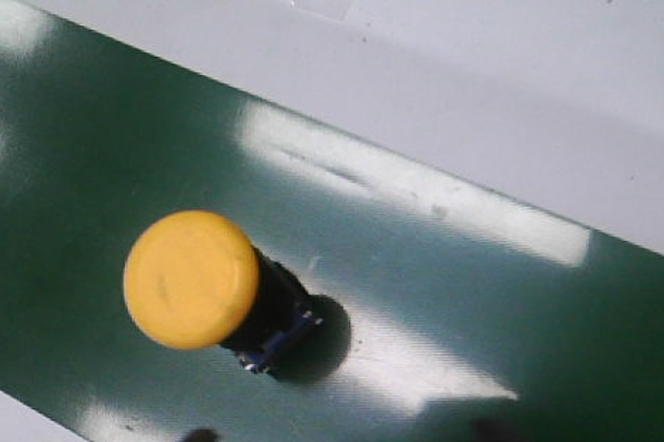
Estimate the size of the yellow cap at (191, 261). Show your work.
Actual span ≈ 3.3 cm
Edge pixels: (191, 211), (191, 347)
Span in the image = 347 − 211 = 136 px
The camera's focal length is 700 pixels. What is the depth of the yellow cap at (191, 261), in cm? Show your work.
Depth = focal length × actual span / span in the image = 700 × 3.3 / 136 = 17.0 cm
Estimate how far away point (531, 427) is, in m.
0.233
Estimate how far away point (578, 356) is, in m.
0.234
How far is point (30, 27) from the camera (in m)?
0.302
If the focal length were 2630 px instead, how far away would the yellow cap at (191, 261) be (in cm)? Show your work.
Depth = focal length × actual span / span in the image = 2630 × 3.3 / 136 = 63.8 cm
